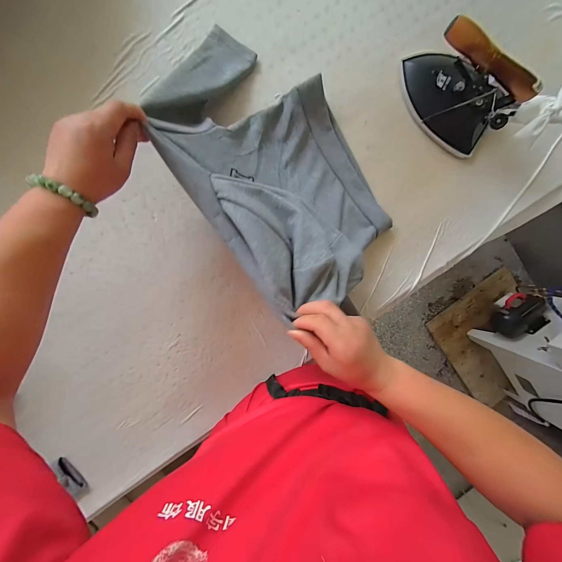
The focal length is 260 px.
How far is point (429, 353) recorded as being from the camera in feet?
4.978

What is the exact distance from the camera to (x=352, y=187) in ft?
1.577

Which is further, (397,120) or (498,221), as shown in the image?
(498,221)

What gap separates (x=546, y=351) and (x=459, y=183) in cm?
97.3

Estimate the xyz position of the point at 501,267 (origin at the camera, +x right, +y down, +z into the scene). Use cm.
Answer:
(126.4, -7.8, 149.9)

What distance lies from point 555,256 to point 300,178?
5.119 ft

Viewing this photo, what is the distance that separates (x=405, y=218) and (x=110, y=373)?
647 mm

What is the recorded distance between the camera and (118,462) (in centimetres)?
50.8

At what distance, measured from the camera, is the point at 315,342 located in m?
0.323

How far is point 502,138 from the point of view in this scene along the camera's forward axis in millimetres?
493

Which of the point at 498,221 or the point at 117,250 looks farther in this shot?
the point at 498,221

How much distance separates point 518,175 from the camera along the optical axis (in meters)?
0.528

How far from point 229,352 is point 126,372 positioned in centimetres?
19.9

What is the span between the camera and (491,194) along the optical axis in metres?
0.535

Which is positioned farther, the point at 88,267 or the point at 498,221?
the point at 498,221

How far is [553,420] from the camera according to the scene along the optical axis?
124.9cm

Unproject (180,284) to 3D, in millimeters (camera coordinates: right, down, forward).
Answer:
(-189, 6, 491)

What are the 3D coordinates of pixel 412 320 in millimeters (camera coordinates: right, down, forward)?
(745, 226, 1485)

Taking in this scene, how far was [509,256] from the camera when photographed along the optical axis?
4.897ft

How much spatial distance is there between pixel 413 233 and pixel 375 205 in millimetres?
106

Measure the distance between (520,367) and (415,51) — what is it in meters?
1.416
